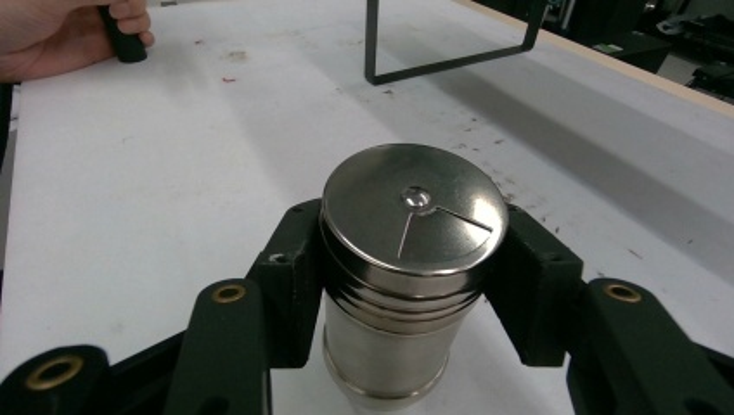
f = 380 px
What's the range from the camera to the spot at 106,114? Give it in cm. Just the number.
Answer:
27.3
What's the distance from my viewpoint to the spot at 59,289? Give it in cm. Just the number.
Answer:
16.7
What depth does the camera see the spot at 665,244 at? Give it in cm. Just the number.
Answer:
20.6
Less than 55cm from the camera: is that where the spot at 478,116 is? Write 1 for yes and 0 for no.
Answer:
1
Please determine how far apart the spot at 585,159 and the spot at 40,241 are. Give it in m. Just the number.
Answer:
0.329
